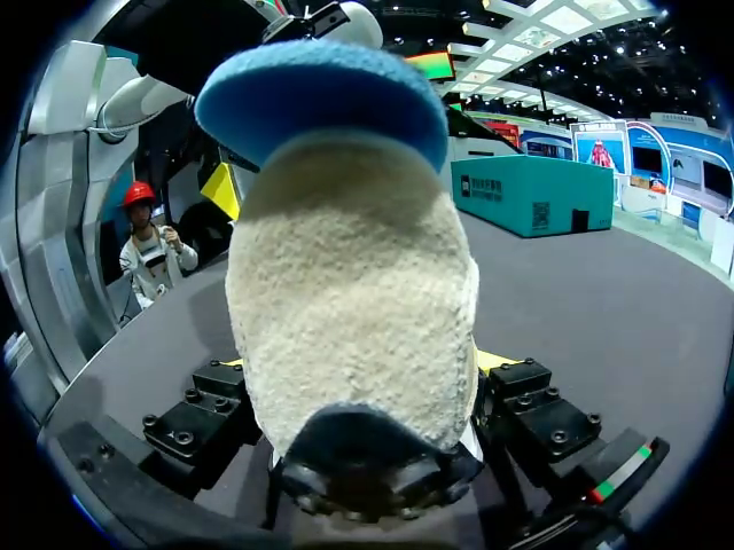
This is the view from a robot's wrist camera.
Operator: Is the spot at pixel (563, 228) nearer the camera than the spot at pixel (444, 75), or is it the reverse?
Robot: The spot at pixel (563, 228) is nearer the lens.
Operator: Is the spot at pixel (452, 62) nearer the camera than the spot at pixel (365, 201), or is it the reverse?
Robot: The spot at pixel (365, 201) is nearer the lens.
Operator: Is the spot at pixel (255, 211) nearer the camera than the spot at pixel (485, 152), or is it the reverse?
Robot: The spot at pixel (255, 211) is nearer the lens.
